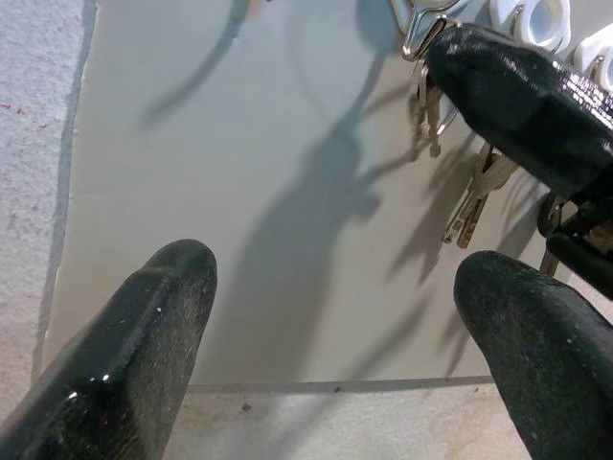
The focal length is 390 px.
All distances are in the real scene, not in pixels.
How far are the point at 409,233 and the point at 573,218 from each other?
81 millimetres

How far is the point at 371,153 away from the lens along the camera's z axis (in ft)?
0.572

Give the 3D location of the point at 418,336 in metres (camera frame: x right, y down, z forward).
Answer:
(0.064, 0.063, 0.230)

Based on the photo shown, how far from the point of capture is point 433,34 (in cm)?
16.0

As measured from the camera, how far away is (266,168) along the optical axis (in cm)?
15.7

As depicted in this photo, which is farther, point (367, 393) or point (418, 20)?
point (367, 393)

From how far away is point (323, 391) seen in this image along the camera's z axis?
8.55 inches

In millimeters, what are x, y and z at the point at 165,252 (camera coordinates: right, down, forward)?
(-32, 5, 88)

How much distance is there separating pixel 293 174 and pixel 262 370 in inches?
3.93

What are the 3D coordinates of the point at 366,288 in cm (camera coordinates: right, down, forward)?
(2.9, 3.0, 20.1)

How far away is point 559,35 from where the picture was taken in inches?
7.19

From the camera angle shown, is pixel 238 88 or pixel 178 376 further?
pixel 238 88

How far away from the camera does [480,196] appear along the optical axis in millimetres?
197

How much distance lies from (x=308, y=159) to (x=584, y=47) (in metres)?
0.155

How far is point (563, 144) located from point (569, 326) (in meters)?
0.074

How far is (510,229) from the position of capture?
0.748ft

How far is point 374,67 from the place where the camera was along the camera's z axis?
16.0cm

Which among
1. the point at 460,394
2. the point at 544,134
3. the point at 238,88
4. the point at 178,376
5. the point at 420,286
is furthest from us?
the point at 460,394

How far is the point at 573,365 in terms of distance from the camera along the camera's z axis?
0.062 metres

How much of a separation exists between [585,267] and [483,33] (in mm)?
82

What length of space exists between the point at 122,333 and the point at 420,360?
0.214 metres

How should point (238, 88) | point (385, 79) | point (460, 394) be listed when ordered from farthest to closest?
point (460, 394) > point (385, 79) > point (238, 88)

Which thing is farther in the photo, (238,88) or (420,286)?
(420,286)
